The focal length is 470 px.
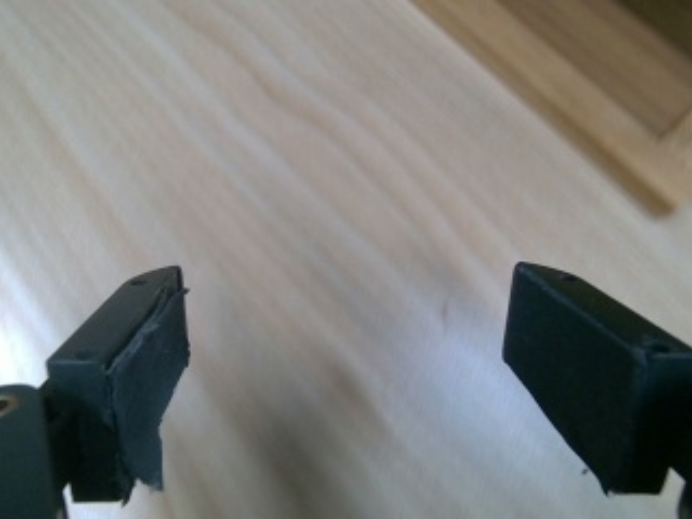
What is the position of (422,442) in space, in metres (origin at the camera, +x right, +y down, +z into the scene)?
(0.022, 0.054, 0.140)

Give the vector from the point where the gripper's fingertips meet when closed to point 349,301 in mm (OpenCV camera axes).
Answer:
(1, 7, 37)

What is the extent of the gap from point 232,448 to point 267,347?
0.098 feet

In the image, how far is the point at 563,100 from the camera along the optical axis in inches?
7.73

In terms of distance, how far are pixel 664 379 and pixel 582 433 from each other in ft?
0.056

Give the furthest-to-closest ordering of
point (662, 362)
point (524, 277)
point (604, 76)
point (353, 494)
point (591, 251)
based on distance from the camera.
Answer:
1. point (604, 76)
2. point (591, 251)
3. point (353, 494)
4. point (524, 277)
5. point (662, 362)

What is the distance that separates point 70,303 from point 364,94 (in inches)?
4.95

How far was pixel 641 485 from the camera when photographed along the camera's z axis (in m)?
0.070

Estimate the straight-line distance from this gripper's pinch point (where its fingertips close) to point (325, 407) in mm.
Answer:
45

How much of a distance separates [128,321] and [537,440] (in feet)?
0.421

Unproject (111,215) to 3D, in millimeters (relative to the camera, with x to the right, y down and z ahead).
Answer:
(-74, -14, 143)

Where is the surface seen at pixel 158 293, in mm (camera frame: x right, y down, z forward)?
(-33, 6, 80)

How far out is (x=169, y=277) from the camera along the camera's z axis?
0.086m

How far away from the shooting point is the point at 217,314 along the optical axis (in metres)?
0.140

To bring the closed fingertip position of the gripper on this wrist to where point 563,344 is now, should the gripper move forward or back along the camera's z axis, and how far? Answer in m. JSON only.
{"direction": "back", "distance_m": 0.031}

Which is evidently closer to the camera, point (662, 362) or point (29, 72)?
point (662, 362)

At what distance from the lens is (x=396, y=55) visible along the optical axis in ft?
0.624

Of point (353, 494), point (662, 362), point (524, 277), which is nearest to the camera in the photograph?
point (662, 362)

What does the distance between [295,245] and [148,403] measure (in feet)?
0.285

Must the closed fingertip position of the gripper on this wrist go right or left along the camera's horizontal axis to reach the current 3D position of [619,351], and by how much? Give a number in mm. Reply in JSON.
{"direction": "right", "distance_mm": 39}

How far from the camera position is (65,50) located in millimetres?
160

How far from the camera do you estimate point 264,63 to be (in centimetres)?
17.6

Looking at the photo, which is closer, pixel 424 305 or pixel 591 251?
pixel 424 305

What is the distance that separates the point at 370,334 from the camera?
14.8cm

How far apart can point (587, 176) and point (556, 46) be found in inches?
2.45

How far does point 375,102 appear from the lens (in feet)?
0.589

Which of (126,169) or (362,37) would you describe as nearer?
(126,169)
